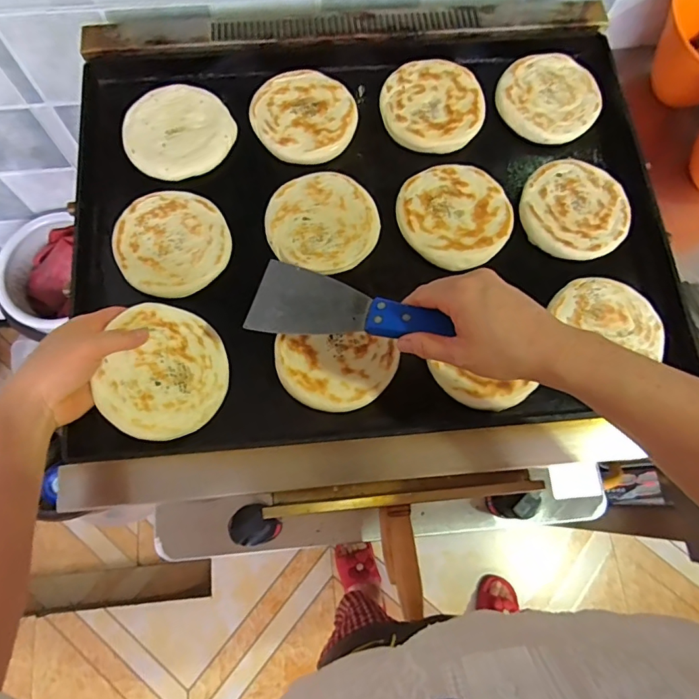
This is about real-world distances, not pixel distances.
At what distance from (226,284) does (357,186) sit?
0.188m

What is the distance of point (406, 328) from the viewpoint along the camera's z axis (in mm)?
391

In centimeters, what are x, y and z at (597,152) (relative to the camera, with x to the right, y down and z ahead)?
(30.4, -24.0, 60.2)

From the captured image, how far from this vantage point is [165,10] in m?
0.667

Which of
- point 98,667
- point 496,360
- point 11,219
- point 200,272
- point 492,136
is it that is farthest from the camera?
point 98,667

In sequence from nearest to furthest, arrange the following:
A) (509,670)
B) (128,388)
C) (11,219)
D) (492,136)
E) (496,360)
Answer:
1. (509,670)
2. (496,360)
3. (128,388)
4. (492,136)
5. (11,219)

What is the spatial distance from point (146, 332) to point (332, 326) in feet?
0.571

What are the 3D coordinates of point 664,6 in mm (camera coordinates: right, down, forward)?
(453, -493, 720)

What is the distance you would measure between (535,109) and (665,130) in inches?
14.24

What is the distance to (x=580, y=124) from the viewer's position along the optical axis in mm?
602

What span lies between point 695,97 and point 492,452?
590mm

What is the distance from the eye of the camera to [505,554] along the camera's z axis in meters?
1.296

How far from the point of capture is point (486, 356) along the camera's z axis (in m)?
0.348

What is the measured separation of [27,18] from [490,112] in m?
0.628

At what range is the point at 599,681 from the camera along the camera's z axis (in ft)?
0.785

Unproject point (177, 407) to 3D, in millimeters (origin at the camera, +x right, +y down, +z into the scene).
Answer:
(-170, 58, 457)

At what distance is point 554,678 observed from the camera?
0.246m

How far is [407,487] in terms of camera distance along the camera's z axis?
0.488m

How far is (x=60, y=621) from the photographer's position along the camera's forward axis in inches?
45.21

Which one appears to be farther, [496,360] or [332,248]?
[332,248]

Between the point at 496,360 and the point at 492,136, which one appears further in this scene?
the point at 492,136

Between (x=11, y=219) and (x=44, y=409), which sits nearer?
(x=44, y=409)

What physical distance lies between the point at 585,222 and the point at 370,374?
0.308m
